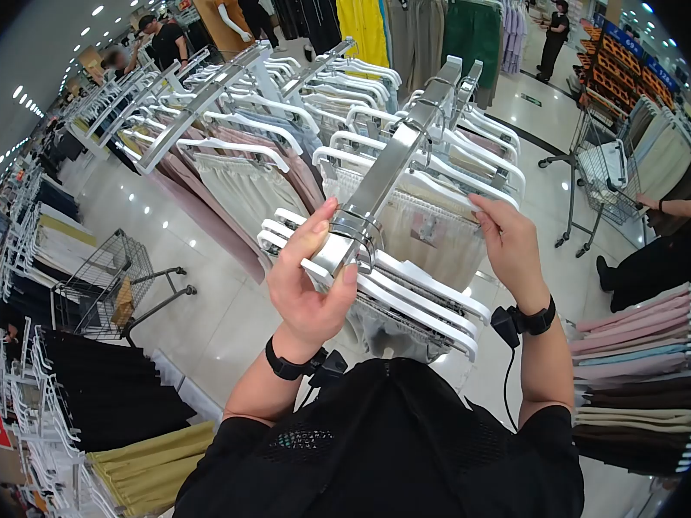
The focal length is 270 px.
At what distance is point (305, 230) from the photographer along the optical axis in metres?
0.24

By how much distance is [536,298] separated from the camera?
283 mm

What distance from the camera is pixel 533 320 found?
29.6cm

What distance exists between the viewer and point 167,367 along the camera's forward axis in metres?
1.53

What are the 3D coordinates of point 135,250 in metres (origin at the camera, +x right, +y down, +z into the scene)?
(-1.377, -0.064, 1.347)

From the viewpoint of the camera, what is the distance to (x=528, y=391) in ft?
1.09

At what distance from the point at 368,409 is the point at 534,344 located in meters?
0.26

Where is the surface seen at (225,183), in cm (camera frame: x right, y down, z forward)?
(-31.3, -20.0, 63.0)

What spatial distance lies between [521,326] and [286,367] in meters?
0.33

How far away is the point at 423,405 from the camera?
0.953 ft

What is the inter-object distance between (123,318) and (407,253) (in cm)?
178.8

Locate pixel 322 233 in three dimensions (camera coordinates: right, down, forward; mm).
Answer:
(-20, -22, 226)

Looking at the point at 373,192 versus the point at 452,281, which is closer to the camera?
the point at 373,192

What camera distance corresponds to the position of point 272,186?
1.784 ft

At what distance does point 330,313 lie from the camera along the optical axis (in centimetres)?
24.6

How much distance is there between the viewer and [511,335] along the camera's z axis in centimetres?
32.3

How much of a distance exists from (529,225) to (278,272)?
12.43 inches

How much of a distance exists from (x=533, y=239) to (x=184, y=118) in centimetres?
60.1

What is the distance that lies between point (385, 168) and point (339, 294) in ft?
0.42
